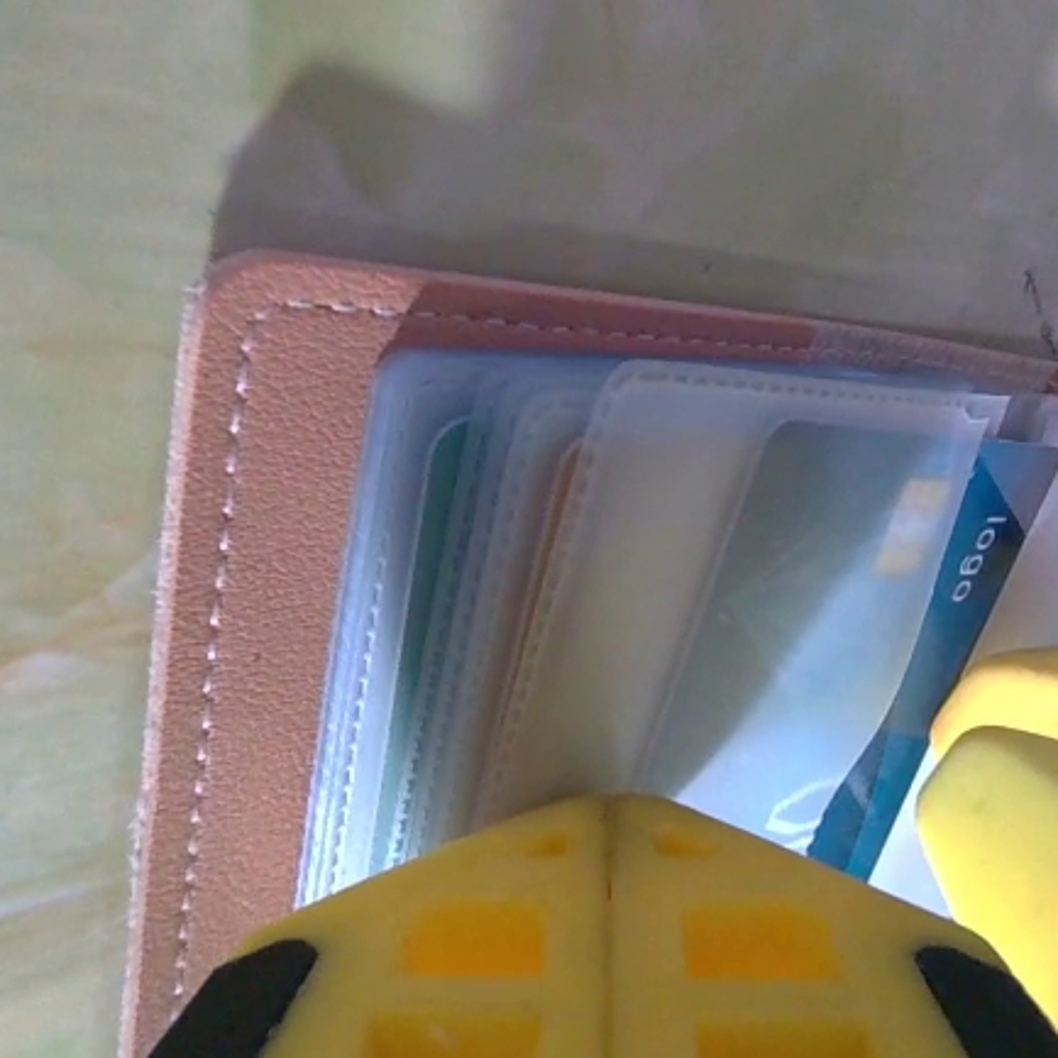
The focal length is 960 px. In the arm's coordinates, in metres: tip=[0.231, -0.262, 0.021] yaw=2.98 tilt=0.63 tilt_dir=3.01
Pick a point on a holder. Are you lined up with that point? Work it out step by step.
Holder: at (269, 634)
Where the gripper would land if it went straight down: (609, 785)
Gap right in the picture ~ -0.028 m
Gap up in the picture ~ 0.027 m
Picture right, in the arm's axes = (cos(yaw), sin(yaw)) = (cos(2.98), sin(2.98)) = (-0.987, 0.161)
Picture up, in the arm's axes = (-sin(yaw), cos(yaw)) = (-0.161, -0.987)
Move = gap right * picture right + gap up * picture up = -0.028 * (-0.987, 0.161) + 0.027 * (-0.161, -0.987) = (0.023, -0.031) m
New position = tip + move = (0.231, -0.262) + (0.023, -0.031) = (0.254, -0.293) m
Length of the move = sqrt(0.023**2 + (-0.031)**2) = 0.039 m
Lined up (within 0.02 m)? 0.039 >= 0.02, so no
